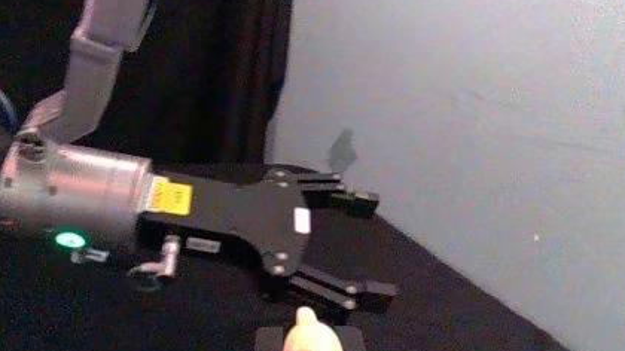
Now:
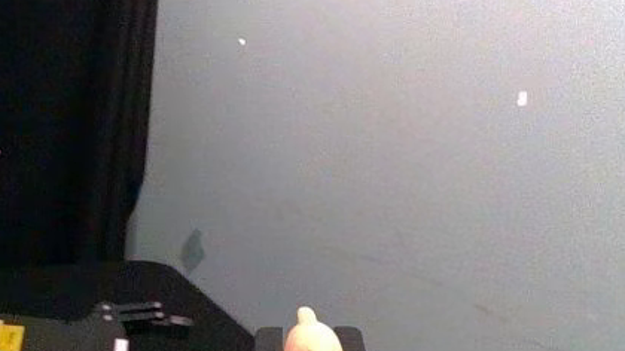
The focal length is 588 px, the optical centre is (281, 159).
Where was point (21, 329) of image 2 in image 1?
[188, 189]
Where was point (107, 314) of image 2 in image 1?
[283, 181]
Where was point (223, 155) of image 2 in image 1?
[381, 43]
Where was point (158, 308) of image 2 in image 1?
[338, 181]
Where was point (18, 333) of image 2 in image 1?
[185, 193]
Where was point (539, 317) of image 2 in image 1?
out of view
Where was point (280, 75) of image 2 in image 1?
out of view
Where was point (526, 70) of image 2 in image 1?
out of view
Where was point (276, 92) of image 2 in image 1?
out of view
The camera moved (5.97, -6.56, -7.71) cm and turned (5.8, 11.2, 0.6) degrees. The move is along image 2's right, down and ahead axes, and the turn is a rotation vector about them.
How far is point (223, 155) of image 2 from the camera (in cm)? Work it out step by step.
Same point in image 1: (381, 43)
Lens distortion: small
Corrected for the turn = (381, 43) rotated by (-5.8, -11.2, -0.6) degrees = (264, 105)
Disparity in y = 105 - 155 = -50 px
Pixels from centre = 105 - 159 = -54 px
Depth = (focal length · move down - pixels from centre · move ahead) / disparity = (588 · (-6.56) - (-54) · (-7.71)) / (-50) = (-3857.28 - 416.34) / (-50) = -4273.62 / (-50) = 85.5 cm
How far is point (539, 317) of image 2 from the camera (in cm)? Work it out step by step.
Same point in image 1: out of view, so can't triangulate
Estimated depth ≈ 46.5 cm
